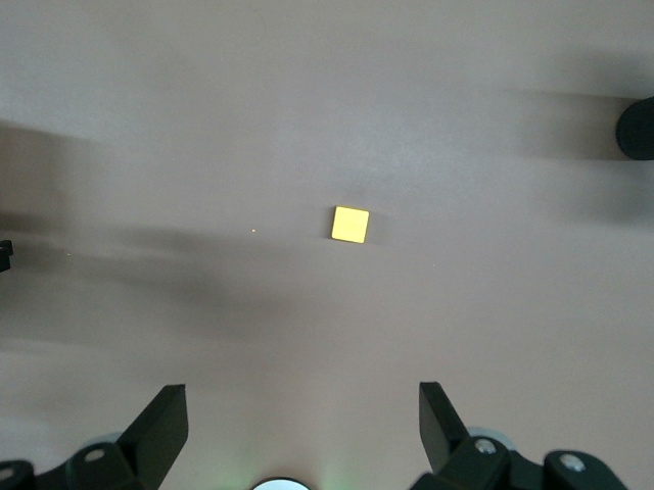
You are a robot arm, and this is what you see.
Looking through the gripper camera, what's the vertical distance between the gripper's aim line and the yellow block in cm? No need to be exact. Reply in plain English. To bring the jaws onto the yellow block vertically in the wrist view, the gripper should travel 4 cm up.
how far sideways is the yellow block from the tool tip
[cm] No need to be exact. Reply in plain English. The left/right displacement of the yellow block relative to the tool tip is 5 cm right.
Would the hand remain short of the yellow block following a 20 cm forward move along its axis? Yes
